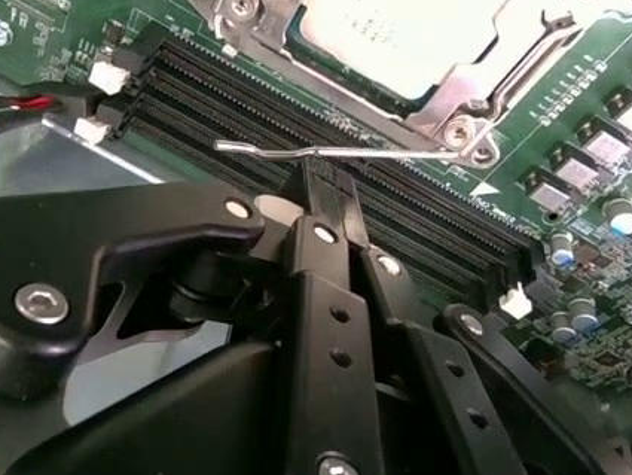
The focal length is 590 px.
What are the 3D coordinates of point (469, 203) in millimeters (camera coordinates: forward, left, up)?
(191, -48, 11)

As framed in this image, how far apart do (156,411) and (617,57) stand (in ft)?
0.470

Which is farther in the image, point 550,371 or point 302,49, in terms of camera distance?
point 550,371

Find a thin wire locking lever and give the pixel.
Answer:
(387, 154)

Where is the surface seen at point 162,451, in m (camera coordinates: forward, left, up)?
(0.065, 0.017, -0.024)

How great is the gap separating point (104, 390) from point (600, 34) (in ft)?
0.507

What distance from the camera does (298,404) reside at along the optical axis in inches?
2.85

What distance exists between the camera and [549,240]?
194 mm

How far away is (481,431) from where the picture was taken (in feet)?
0.275

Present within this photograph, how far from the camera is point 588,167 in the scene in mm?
168

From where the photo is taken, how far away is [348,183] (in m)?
0.157

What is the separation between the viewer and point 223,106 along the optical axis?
17.7 cm

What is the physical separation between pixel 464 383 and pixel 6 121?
0.130m

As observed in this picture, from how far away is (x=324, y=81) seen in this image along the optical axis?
0.164 meters

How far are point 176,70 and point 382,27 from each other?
6.3 cm

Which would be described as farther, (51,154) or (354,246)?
(51,154)

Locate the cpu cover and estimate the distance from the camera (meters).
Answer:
(543, 11), 0.145 meters

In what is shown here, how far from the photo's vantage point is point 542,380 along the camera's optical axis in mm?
114

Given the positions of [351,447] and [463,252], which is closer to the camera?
[351,447]
